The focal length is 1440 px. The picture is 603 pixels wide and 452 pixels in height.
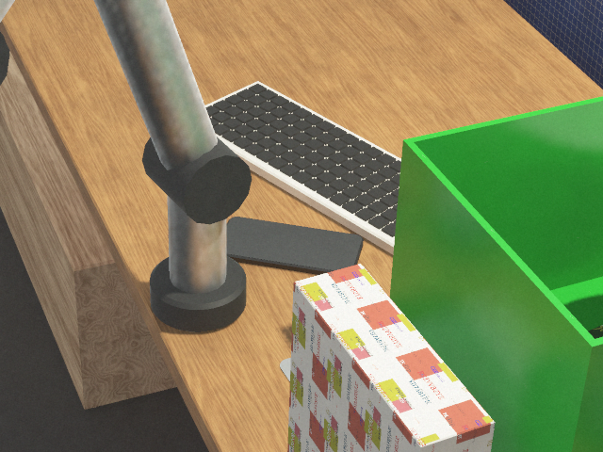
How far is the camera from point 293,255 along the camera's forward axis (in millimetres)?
1477

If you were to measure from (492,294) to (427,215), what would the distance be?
0.372ft

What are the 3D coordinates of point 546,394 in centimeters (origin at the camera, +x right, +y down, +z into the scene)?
(19.1, 13.1, 112.4)

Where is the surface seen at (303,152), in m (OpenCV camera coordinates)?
(0.003, -0.083, 1.620)

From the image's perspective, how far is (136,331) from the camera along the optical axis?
2.454 meters

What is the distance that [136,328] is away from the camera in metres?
2.450

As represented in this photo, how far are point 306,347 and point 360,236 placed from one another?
0.521 m

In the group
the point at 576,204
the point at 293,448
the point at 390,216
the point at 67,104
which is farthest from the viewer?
the point at 67,104

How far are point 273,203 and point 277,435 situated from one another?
35.8 centimetres

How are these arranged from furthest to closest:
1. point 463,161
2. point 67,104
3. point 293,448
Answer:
point 67,104 → point 463,161 → point 293,448

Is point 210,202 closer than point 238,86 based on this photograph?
Yes

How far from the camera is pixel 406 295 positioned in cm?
133.2

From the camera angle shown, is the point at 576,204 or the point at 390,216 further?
the point at 390,216

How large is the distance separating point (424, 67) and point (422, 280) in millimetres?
586

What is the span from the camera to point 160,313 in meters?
1.387

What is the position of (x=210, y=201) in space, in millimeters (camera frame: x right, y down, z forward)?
(-82, -23, 1305)

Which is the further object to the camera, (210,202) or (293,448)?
(210,202)

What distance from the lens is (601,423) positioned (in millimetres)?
1103

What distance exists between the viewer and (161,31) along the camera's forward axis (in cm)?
119.2

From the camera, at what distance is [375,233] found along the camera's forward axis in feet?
4.935

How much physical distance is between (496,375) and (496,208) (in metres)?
0.210

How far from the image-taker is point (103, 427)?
97.68 inches

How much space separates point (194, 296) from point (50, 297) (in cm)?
128.7
